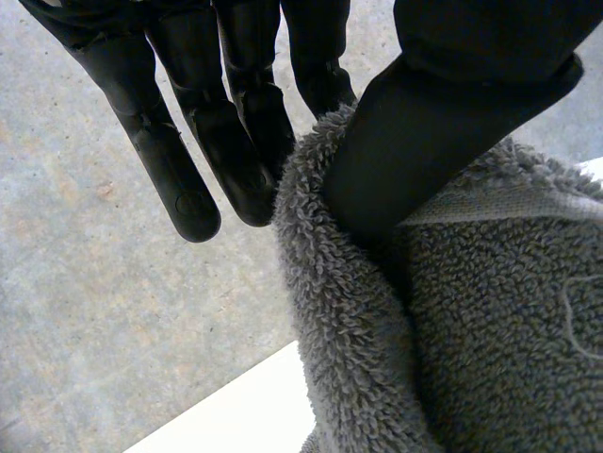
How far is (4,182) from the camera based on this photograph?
60.9 cm

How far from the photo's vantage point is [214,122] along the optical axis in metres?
0.130

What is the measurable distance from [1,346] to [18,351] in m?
0.025

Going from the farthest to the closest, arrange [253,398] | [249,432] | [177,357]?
1. [177,357]
2. [253,398]
3. [249,432]

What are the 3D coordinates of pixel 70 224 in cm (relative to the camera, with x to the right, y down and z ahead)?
(-39.7, -0.9, 62.7)

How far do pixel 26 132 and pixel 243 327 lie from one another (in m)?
0.503

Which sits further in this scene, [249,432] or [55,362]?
[55,362]

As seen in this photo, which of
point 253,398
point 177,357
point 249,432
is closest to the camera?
point 249,432

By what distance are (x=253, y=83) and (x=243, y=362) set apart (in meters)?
0.619

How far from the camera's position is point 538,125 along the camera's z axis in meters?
0.889

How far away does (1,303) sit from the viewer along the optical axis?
593mm

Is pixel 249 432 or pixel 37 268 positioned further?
pixel 37 268

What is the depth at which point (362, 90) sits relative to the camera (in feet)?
2.589

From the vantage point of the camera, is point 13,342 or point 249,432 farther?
point 13,342

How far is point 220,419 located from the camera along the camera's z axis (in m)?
0.544

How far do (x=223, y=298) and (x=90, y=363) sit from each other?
241mm

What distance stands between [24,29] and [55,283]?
0.441 meters

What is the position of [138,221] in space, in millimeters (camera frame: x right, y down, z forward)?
(-292, -15, 654)

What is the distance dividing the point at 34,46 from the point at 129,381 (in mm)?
601

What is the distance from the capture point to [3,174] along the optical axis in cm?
61.0

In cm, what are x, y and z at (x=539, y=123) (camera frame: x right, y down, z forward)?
(57.4, -25.8, 88.8)

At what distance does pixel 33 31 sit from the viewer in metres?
0.638

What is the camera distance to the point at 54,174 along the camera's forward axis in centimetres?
62.8
